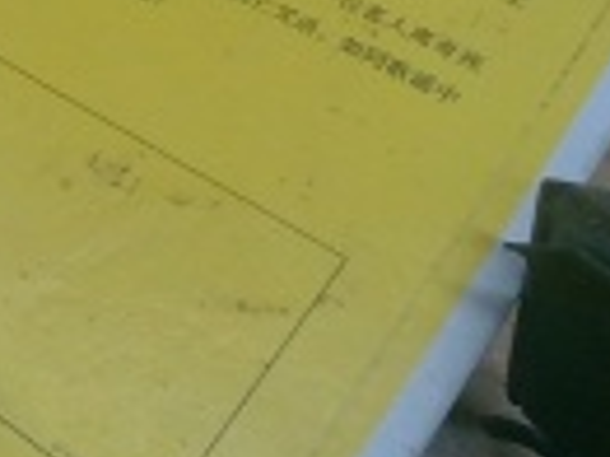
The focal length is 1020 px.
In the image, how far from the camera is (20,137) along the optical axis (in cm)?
9.6

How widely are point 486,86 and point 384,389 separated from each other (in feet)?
0.126

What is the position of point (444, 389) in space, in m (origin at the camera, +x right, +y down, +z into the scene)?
(0.012, 0.015, 0.100)

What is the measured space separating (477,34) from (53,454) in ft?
0.230

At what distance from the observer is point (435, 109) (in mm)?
118

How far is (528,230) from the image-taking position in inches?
4.40

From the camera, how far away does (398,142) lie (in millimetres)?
115

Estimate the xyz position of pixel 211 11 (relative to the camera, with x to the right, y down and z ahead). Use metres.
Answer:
(-0.011, -0.026, 0.121)

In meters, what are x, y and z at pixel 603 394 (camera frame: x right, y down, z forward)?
(0.022, 0.013, 0.087)

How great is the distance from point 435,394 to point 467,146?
2.9 cm

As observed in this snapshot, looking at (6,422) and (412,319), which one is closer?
(6,422)

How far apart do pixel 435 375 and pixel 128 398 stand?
0.094 feet

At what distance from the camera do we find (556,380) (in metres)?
0.092

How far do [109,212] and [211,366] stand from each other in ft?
0.059

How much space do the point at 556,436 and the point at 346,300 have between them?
23 millimetres

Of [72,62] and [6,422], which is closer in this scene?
[6,422]

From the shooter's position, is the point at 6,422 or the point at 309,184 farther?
the point at 309,184

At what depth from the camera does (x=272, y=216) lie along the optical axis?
10.3cm

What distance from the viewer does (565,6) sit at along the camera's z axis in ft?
0.416

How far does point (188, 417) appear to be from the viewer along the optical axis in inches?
3.72

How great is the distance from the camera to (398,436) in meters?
0.099
